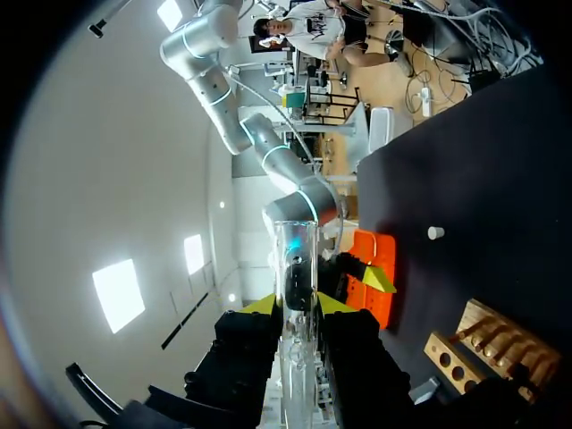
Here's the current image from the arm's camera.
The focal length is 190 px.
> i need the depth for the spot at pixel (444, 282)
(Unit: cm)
Approximately 24cm.
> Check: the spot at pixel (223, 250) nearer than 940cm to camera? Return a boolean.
True
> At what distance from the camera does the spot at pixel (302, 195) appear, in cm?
Maybe 42cm.
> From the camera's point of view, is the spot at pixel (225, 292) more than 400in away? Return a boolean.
False
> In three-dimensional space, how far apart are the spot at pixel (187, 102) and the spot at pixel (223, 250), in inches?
Looks like 131in.
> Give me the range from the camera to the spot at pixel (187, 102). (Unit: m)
Close to 2.38m.
